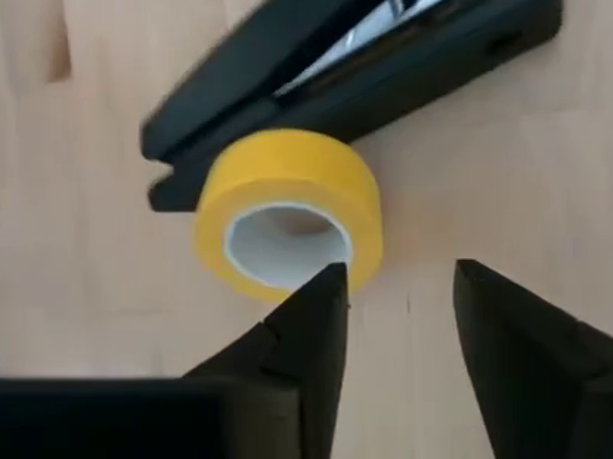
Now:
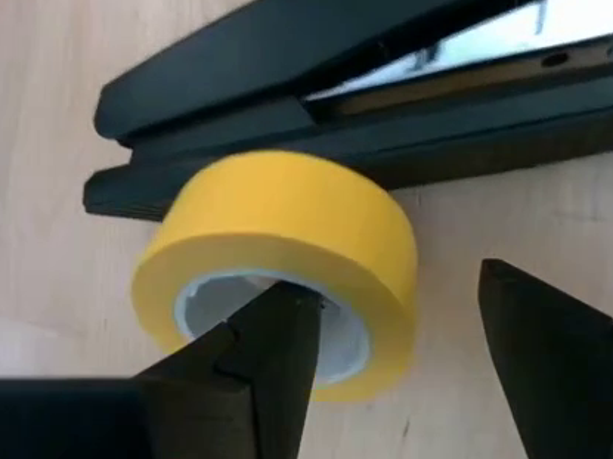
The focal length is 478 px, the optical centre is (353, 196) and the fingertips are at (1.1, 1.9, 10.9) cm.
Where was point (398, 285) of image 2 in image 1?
[364, 200]
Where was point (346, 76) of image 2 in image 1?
[295, 73]
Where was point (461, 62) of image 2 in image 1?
[365, 42]
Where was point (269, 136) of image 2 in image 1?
[255, 126]
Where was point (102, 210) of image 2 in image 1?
[164, 207]
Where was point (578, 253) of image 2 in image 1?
[489, 147]
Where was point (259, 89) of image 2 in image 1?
[240, 98]
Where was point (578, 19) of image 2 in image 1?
out of view
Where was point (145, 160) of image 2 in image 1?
[182, 164]
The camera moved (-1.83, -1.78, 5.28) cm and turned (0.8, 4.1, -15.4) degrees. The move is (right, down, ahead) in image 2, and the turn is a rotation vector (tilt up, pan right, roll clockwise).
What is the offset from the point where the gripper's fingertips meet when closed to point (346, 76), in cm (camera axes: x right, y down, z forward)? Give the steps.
Same point in image 1: (295, 73)
Lens distortion: small
Corrected for the turn = (295, 73) rotated by (-0.8, -4.1, 15.4) degrees = (295, 63)
Parallax in x = 295 − 346 = -51 px
Pixels from centre = 295 − 353 = -58 px
Depth = (focal length × move right − pixels from centre × move ahead) / parallax = (478 × (-1.83) − (-58) × 5.28) / (-51) = (-874.74 − (-306.24)) / (-51) = -568.5 / (-51) = 11.1 cm
Right of the camera = (x − centre x) × depth / focal length = (346 − 353) × 11.1 / 478 = -0.2 cm
Down from the camera = (y − centre y) × depth / focal length = (76 − 196) × 11.1 / 478 = -2.8 cm
Offset = (right, down, depth) − fingertips = (-0.2, -2.8, 11.1) − (1.1, 1.9, 10.9) = (-1.3, -4.7, 0.2) cm
Would closing now pinch that exact spot? no
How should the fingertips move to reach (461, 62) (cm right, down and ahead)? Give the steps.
Same point in image 1: (365, 42)
Lens distortion: small
Corrected for the turn = (365, 42) rotated by (-0.8, -4.1, 15.4) degrees = (371, 54)
Parallax in x = 371 − 461 = -90 px
Pixels from centre = 371 − 353 = 18 px
Depth = (focal length × move right − pixels from centre × move ahead) / parallax = (478 × (-1.83) − 18 × 5.28) / (-90) = (-874.74 − 95.04) / (-90) = -969.78 / (-90) = 10.8 cm
Right of the camera = (x − centre x) × depth / focal length = (461 − 353) × 10.8 / 478 = 2.4 cm
Down from the camera = (y − centre y) × depth / focal length = (62 − 196) × 10.8 / 478 = -3.0 cm
Offset = (right, down, depth) − fingertips = (2.4, -3.0, 10.8) − (1.1, 1.9, 10.9) = (1.3, -4.9, -0.1) cm
Would closing now pinch that exact spot? no
